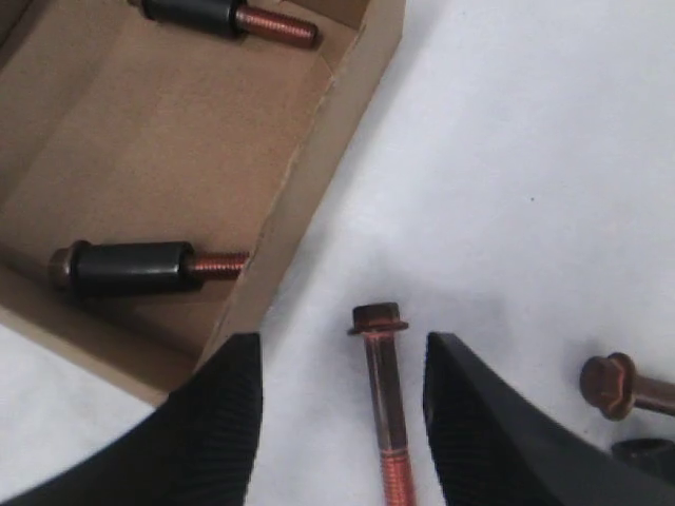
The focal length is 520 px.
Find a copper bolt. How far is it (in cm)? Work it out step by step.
Position in the image: (610, 382)
Opposite edges: (627, 355), (627, 415)
Apparent size = 415 - 355 = 60 px
Real size ≈ 1.7 cm
Depth = focal length * real size / apparent size = 520 * 1.7 / 60 = 14.7 cm
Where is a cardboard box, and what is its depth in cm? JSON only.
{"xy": [146, 131], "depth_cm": 20.0}
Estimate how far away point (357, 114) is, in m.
0.19
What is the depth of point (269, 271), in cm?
16.4
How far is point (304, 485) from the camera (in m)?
0.17
